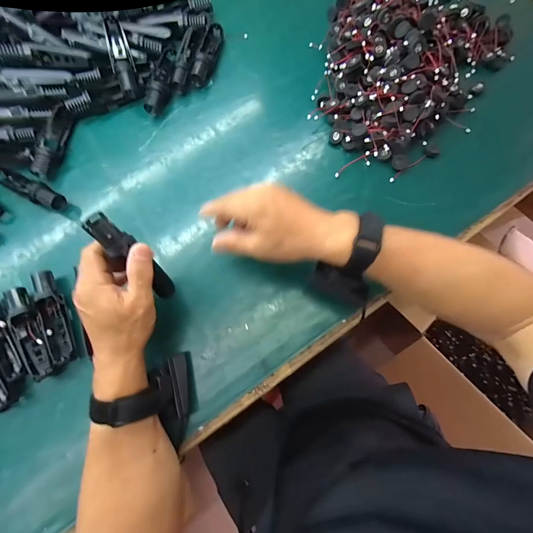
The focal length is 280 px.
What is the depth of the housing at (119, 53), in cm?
44.1
